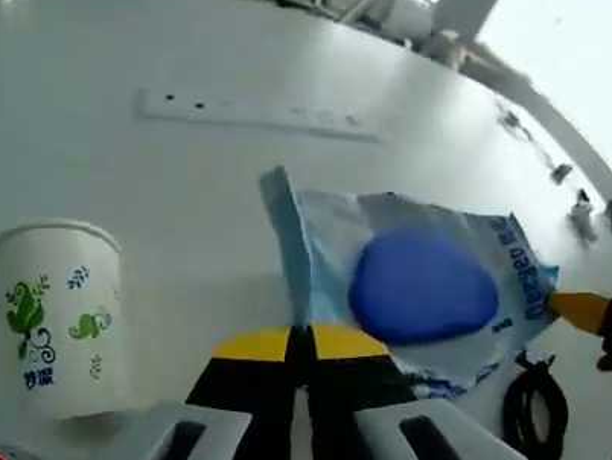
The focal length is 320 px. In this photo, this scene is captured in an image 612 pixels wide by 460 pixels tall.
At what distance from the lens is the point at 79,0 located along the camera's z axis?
15.17 inches

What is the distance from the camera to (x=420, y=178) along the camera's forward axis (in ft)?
1.254

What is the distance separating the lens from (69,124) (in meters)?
0.219

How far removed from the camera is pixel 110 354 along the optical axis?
106 millimetres

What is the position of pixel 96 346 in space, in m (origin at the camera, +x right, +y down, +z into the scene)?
(-0.080, 0.049, 0.101)

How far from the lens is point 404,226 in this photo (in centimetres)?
18.8

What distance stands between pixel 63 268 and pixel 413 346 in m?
0.167

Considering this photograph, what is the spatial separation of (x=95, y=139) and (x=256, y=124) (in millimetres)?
165

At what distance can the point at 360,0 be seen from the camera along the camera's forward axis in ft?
4.249

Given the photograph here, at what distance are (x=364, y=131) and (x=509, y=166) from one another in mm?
411

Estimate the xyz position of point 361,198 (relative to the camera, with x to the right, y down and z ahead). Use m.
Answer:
(0.034, -0.018, 0.193)

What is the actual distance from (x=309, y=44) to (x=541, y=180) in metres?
0.651

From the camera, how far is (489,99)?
1.041m

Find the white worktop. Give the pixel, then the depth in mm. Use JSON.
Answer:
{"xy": [78, 119], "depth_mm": 227}

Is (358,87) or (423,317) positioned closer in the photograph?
(423,317)

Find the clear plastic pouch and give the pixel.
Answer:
[326,249]

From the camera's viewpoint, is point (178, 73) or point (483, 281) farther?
point (178, 73)

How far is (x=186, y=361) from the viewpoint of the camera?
0.160 metres

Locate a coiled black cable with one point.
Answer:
[530, 395]

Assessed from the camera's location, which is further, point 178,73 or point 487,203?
point 487,203

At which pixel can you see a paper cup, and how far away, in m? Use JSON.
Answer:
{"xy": [63, 308], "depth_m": 0.096}
